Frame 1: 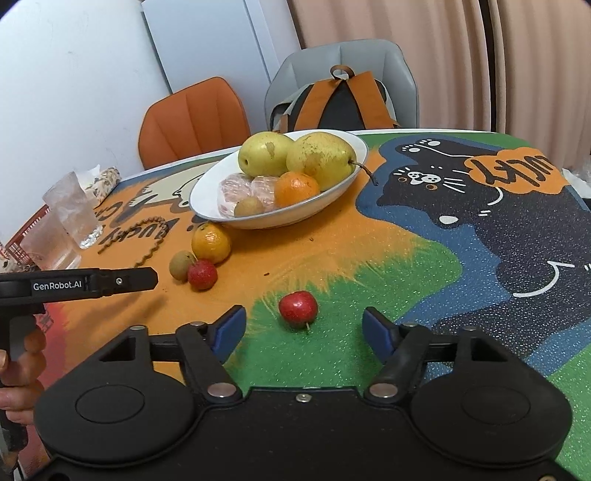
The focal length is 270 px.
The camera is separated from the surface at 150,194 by 47 cm.
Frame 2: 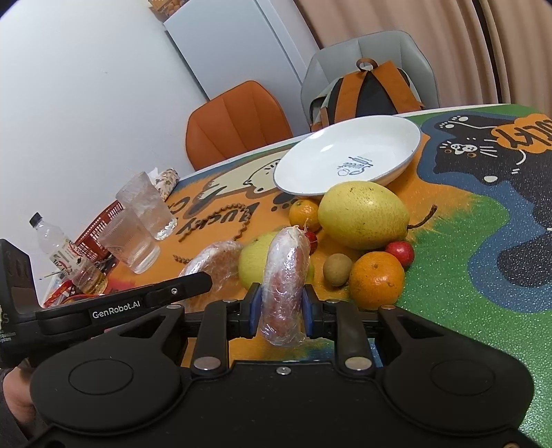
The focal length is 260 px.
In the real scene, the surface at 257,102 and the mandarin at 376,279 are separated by 106 cm, point to point.
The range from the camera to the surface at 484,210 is 19 cm.
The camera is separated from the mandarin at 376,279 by 17 cm.
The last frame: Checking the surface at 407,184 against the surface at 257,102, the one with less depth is the surface at 407,184.
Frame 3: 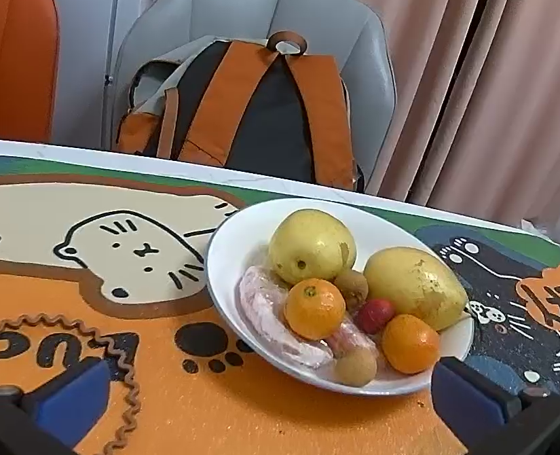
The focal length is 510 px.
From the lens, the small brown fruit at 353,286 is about 36 cm away.
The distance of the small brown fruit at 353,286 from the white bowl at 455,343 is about 9 cm.
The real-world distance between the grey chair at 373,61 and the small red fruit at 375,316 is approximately 60 cm.
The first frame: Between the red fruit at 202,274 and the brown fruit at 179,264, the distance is 3 cm.
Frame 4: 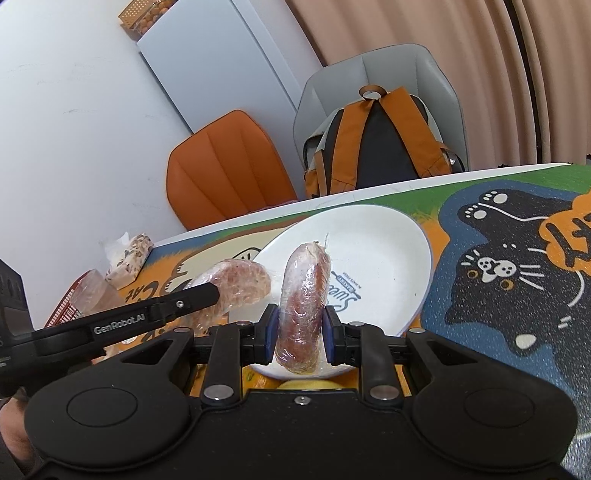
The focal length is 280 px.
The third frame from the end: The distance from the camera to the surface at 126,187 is 43 cm.
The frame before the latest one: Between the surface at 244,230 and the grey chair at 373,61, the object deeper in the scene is the grey chair at 373,61.
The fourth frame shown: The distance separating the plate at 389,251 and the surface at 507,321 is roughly 14 cm.
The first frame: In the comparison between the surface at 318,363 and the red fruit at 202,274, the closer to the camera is the surface at 318,363.
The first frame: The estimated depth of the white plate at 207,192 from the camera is 31 cm.
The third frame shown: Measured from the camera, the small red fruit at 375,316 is 35 cm away.
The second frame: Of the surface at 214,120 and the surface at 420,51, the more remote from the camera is the surface at 214,120.
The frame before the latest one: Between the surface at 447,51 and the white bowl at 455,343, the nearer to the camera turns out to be the white bowl at 455,343.
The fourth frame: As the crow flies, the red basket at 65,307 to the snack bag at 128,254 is 23 cm.
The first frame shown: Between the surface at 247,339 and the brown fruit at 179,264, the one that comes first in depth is the surface at 247,339.
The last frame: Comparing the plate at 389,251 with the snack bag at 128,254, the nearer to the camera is the plate.
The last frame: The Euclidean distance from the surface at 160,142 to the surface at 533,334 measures 126 cm.
